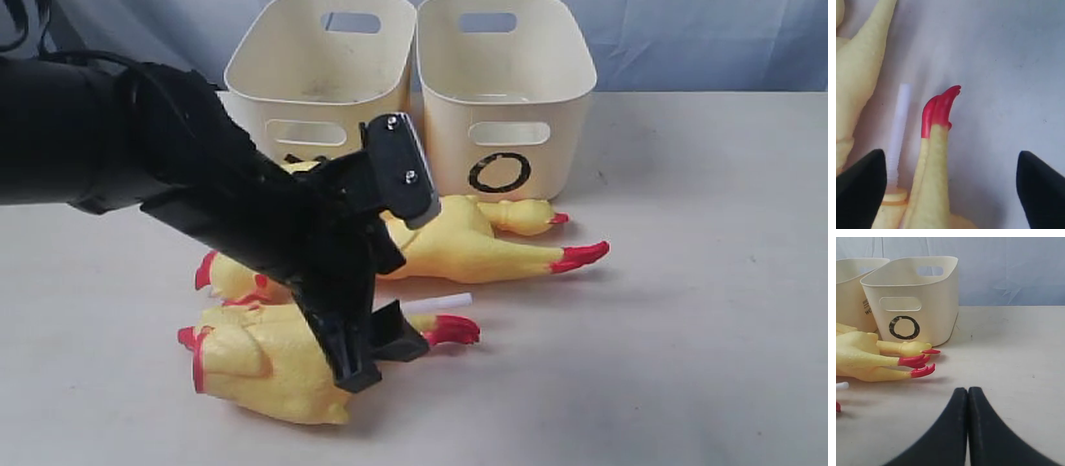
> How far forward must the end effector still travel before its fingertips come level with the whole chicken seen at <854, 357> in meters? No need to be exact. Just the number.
0.25
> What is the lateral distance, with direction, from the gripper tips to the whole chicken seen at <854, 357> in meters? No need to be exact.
0.18 left
